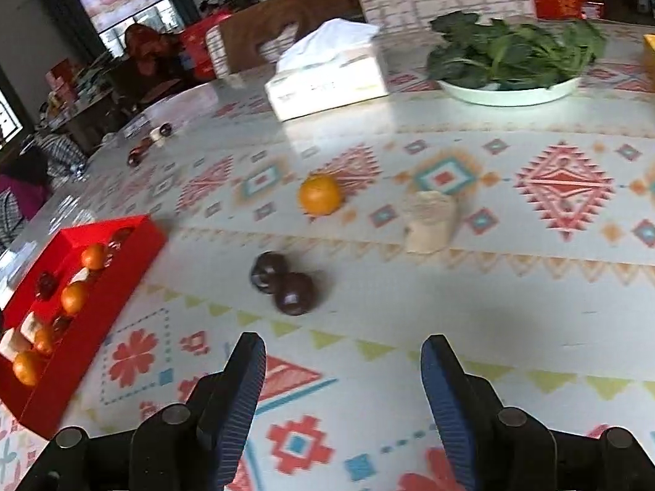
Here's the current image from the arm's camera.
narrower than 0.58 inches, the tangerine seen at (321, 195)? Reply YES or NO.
NO.

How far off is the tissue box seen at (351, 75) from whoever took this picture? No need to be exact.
Approx. 16 inches.

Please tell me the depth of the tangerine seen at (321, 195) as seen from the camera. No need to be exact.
Approx. 11 inches.

